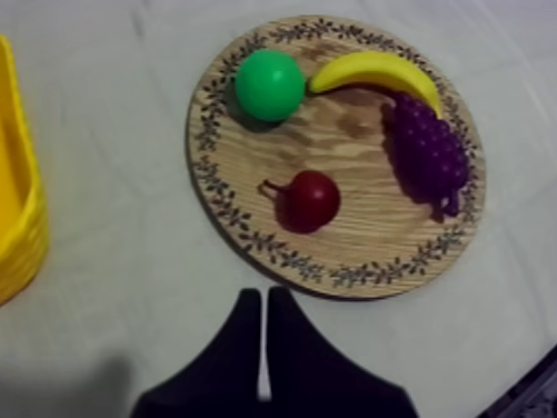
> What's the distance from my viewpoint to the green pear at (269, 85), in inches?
14.7 in
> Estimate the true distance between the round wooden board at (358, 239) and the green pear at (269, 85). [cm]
16.3 cm
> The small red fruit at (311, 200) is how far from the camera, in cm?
35.8 cm
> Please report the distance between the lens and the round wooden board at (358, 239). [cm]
39.7 cm
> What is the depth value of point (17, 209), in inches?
13.5 in
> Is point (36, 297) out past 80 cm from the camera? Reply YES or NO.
NO
